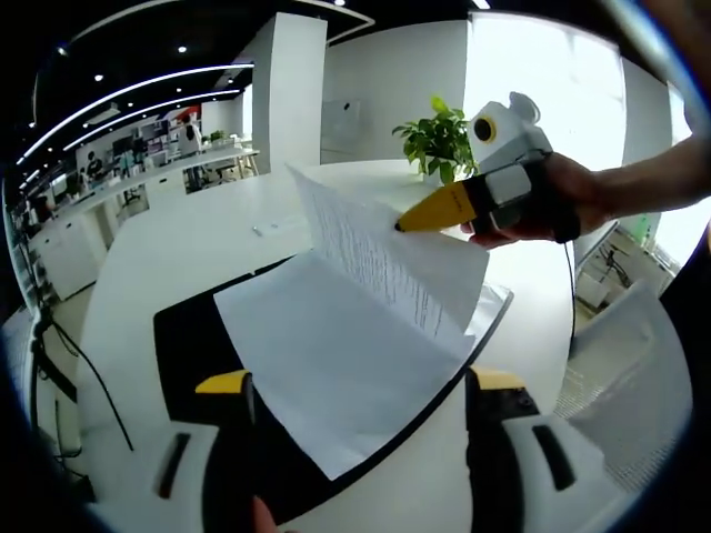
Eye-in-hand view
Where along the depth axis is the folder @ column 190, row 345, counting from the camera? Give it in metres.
Estimated at 0.223 metres.
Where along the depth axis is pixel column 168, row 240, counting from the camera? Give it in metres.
Estimated at 0.435 metres.
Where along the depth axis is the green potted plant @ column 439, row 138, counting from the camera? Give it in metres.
Estimated at 0.740 metres.
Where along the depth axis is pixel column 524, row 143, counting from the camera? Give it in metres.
Estimated at 0.138 metres.
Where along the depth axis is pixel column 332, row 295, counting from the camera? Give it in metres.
Estimated at 0.310 metres.
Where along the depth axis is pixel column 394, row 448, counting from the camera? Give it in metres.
Estimated at 0.157 metres.
